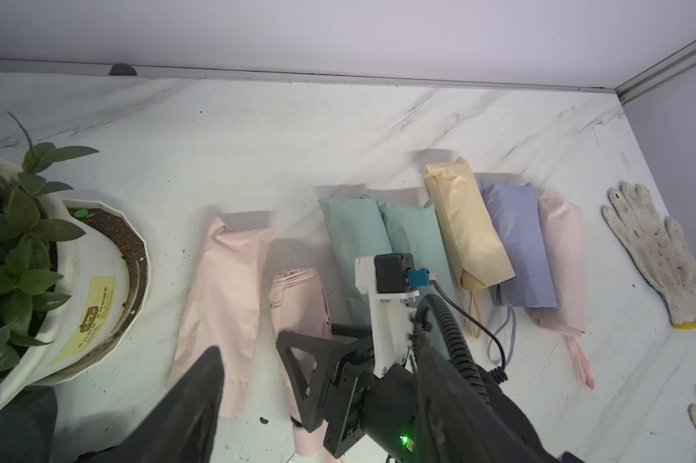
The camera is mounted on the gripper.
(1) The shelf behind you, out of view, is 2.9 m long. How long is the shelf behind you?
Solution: 2.9 m
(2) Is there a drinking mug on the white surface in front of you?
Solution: No, there isn't.
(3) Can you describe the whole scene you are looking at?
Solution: You are looking down at a white marble-patterned surface with several slim fabric-like pouches in pink, green, yellow and purple. A leafy plant in a white pot is on the left, and a pale work glove lies on the right. A black robotic gripper with cables reaches in from the bottom, near one of the pink pouches.
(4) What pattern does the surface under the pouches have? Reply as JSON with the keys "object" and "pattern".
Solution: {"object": "white surface", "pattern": "grey marble-like veins"}
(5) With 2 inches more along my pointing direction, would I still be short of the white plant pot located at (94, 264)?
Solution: Yes.
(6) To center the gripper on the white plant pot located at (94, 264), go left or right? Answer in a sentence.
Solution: Horizontally, the white plant pot located at (94, 264) is offset from the gripper to the left.
